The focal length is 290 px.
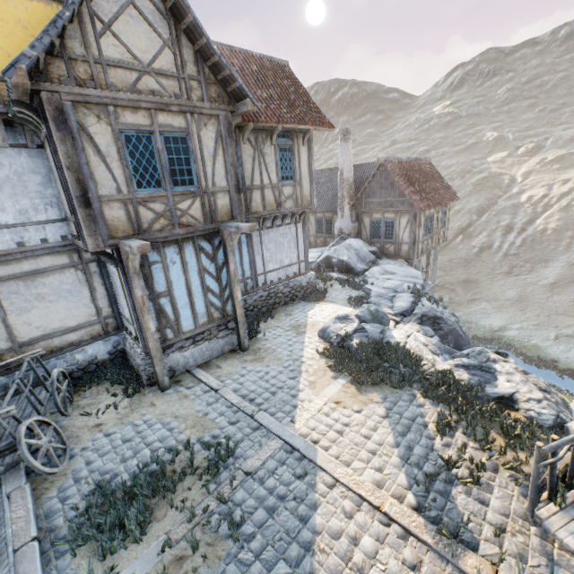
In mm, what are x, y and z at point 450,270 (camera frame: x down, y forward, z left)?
(-2098, 36281, -20692)

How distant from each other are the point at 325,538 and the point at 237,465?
1.98 metres

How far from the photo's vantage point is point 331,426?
6168 millimetres

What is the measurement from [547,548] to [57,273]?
11265 millimetres

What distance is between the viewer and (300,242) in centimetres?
1301

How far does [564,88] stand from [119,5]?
104737mm

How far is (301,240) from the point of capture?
13023 mm

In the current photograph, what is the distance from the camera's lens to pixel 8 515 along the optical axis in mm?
4875

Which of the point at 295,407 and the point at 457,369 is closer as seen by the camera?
the point at 295,407

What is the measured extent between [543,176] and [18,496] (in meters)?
63.4

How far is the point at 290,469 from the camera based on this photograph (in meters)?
5.31

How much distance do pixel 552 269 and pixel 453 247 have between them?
1069 centimetres

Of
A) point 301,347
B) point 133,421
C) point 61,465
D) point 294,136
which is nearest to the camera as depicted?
point 61,465

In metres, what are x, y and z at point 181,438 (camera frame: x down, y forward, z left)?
(3.27, 6.22, 2.28)

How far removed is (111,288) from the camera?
29.0 feet

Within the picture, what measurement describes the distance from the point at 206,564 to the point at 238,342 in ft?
18.8

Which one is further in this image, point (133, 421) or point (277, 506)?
point (133, 421)

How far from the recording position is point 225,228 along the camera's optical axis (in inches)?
313

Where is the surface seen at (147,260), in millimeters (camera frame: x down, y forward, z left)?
(-678, 7352, 3572)

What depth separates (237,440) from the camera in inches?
237

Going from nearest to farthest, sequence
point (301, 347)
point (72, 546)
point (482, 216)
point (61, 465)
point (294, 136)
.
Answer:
point (72, 546) < point (61, 465) < point (301, 347) < point (294, 136) < point (482, 216)

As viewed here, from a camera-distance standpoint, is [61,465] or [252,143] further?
[252,143]

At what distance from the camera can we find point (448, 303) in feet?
103
